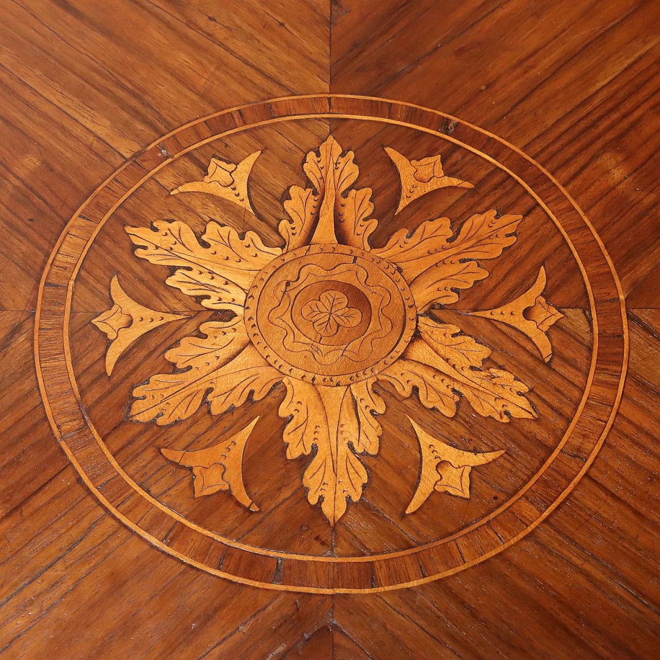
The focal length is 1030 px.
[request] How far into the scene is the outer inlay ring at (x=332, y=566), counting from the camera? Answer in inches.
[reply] about 17.9 in
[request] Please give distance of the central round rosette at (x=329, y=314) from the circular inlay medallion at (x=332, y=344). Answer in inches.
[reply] about 0.6 in
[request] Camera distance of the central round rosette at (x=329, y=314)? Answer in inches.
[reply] about 19.5 in
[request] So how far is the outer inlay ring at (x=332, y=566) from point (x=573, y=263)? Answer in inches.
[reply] about 7.3 in
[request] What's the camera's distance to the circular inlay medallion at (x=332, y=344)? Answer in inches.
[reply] about 19.3 in
